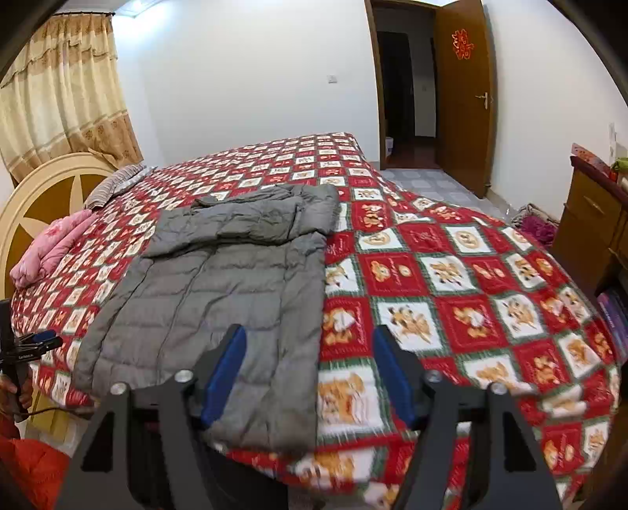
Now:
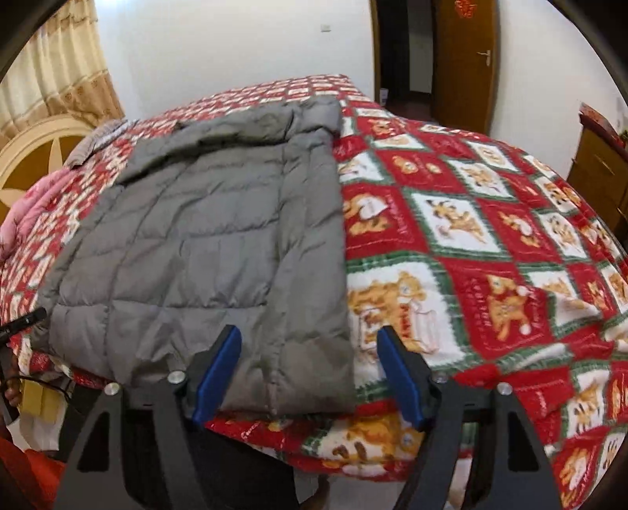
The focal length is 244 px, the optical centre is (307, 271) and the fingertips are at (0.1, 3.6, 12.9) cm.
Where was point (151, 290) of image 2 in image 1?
[190, 366]
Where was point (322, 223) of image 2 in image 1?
[306, 339]
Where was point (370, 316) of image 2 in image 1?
[329, 399]
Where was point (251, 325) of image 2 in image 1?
[260, 397]
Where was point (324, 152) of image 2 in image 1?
[316, 261]
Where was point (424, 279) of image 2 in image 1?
[366, 378]
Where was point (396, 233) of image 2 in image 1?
[356, 342]
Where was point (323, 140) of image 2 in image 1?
[318, 245]
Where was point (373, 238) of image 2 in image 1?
[339, 347]
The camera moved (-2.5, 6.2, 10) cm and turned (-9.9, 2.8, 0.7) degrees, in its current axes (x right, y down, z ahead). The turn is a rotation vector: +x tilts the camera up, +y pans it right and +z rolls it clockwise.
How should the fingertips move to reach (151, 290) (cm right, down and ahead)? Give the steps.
Match in image 1: (190, 366)
Lens distortion: too large to triangulate
Estimated depth ≈ 18.2 cm
Right of the camera ≈ -13.6 cm
Down from the camera ≈ 1.7 cm
From the fingertips = (right, down, depth) − fingertips = (-13.6, 1.7, 18.2) − (0.1, 3.6, 12.9) = (-13.7, -1.9, 5.3) cm
Between the fingers? no
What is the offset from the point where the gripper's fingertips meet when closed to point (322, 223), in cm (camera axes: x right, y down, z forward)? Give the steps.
Match in image 1: (306, 339)
Lens distortion: small
Without the rotation = (306, 339) rotated by (9.9, -2.8, -0.7) degrees = (295, 295)
Parallax in y = 295 − 223 = 72 px
Pixels from centre = 295 − 271 = 24 px
Depth = (focal length × move down − pixels from centre × move ahead) / parallax = (244 × 6.2 − 24 × 10) / 72 = (1512.8 − 240) / 72 = 1272.8 / 72 = 17.7 cm
Right of the camera = (x − centre x) × depth / focal length = (322 − 307) × 17.7 / 244 = 1.1 cm
Down from the camera = (y − centre y) × depth / focal length = (223 − 271) × 17.7 / 244 = -3.5 cm
From the fingertips = (right, down, depth) − fingertips = (1.1, -3.5, 17.7) − (0.1, 3.6, 12.9) = (1.0, -7.1, 4.8) cm
Between the fingers? no
